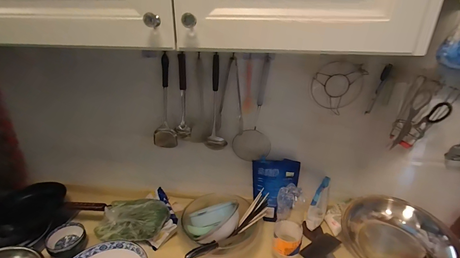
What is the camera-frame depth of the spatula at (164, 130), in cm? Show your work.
Edges: (165, 51), (165, 147)
Actual span across the view ≈ 38.4 cm
Apparent span = 147 - 51 = 96 px
Focal length ≈ 240 px
Depth = focal length * actual span / apparent span = 240 * 38.4 / 96 = 96.0 cm
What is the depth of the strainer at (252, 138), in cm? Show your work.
Edges: (266, 53), (266, 157)
Actual span across the view ≈ 37.6 cm
Apparent span = 157 - 53 = 104 px
Depth = focal length * actual span / apparent span = 240 * 37.6 / 104 = 86.8 cm
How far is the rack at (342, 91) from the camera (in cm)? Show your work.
Edges: (310, 85), (363, 85)
Actual span across the view ≈ 18.6 cm
Apparent span = 363 - 310 = 53 px
Depth = focal length * actual span / apparent span = 240 * 18.6 / 53 = 84.2 cm
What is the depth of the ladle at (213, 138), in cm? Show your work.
Edges: (213, 54), (222, 148)
Actual span across the view ≈ 34.5 cm
Apparent span = sqrt((222 - 213)^2 + (148 - 54)^2) = 94 px
Depth = focal length * actual span / apparent span = 240 * 34.5 / 94 = 88.1 cm
